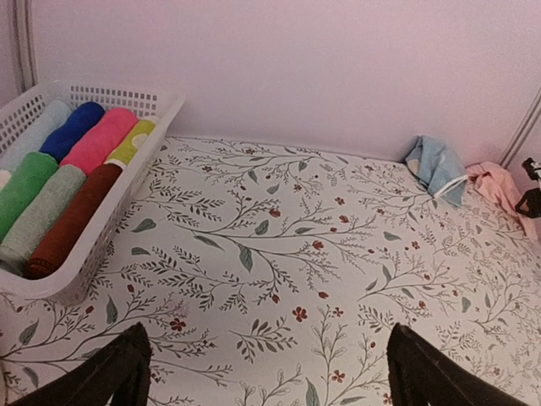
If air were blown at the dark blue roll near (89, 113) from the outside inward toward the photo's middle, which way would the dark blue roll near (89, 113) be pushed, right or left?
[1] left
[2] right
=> 2
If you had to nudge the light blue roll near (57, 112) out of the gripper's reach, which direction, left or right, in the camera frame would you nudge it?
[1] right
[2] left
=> 2
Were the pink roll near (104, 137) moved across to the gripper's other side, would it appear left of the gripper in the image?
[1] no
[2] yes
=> 1
